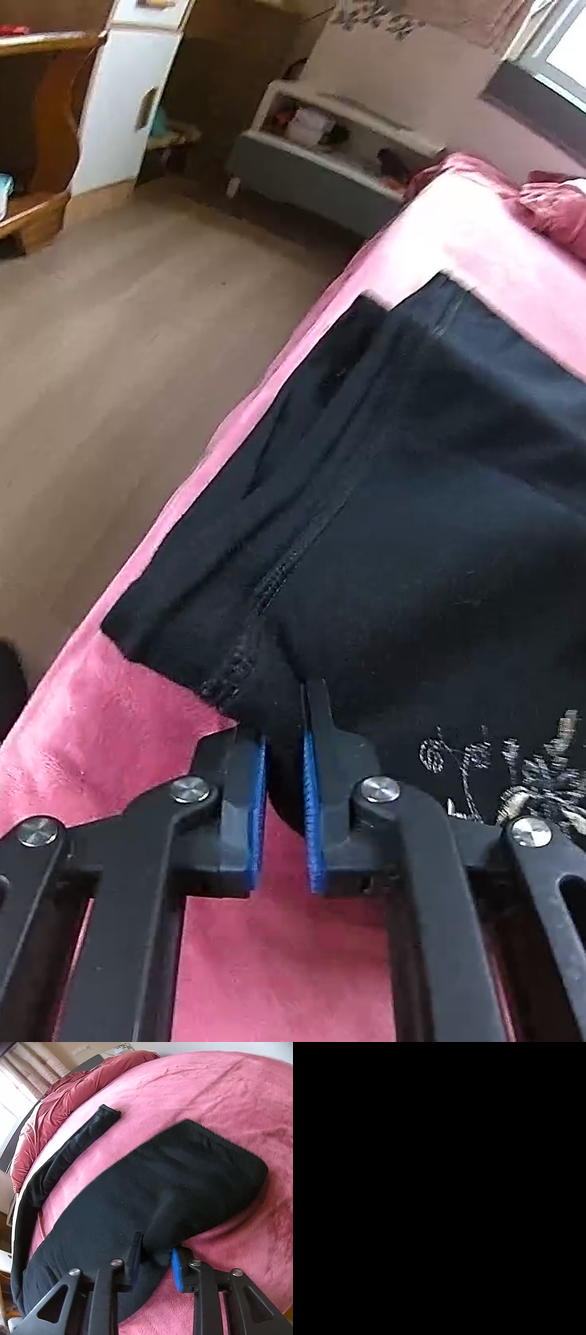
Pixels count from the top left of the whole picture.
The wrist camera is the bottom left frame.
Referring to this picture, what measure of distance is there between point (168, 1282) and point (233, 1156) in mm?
135

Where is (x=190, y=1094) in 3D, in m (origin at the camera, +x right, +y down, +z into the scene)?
(0.079, -0.179, 0.210)

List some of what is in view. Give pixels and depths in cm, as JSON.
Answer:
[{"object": "narrow leg", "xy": [88, 1132], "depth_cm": 26.7}]

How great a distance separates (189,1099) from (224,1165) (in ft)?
0.535

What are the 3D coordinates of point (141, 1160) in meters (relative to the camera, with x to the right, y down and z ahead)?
(-0.006, -0.035, 0.170)

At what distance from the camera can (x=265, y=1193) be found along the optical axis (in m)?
0.091

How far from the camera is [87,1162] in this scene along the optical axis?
0.811 ft

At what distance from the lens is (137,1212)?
0.450ft

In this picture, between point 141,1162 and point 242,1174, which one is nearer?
point 242,1174

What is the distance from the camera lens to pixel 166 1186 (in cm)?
13.5

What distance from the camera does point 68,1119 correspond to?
0.705 meters

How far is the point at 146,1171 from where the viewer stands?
0.517 feet

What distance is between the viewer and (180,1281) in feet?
0.201

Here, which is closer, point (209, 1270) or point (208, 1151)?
point (209, 1270)

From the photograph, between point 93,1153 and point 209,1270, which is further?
point 93,1153

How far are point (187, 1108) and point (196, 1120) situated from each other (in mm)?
39

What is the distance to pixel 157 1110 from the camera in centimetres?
22.5

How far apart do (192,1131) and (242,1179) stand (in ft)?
0.296
